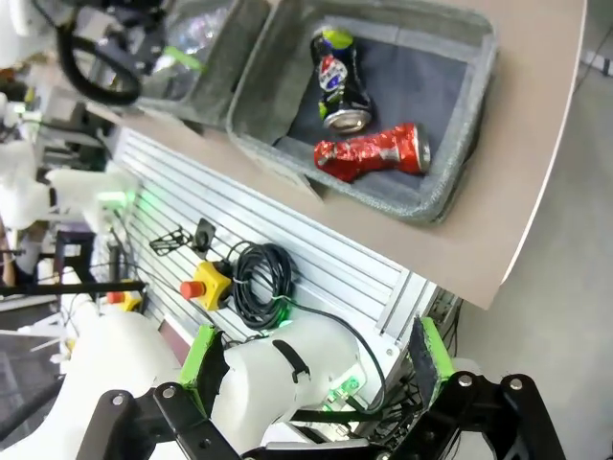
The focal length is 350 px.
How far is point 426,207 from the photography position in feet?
0.983

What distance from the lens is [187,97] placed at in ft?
1.383

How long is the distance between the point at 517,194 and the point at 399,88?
18.4 cm

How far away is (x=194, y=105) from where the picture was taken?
17.27 inches

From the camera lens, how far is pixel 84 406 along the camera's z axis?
241 millimetres

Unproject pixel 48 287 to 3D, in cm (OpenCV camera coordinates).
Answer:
(-49.6, 9.7, 53.1)

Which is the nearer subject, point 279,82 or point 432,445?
point 432,445

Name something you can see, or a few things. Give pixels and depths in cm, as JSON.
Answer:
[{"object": "table", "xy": [536, 145], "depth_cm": 30.5}]

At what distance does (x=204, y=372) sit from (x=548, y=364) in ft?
4.076

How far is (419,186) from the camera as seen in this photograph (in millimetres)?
371

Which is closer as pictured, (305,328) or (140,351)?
(140,351)

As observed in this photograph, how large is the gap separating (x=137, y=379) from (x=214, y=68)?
0.389 meters

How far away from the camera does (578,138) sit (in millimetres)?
888

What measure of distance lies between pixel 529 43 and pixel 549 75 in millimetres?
46

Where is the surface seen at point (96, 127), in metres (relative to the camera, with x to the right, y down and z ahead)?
(-1.500, -0.771, 2.074)

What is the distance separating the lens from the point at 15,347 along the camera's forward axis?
2139 millimetres

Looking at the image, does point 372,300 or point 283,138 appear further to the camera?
point 372,300

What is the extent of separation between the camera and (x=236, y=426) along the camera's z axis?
30.9 centimetres
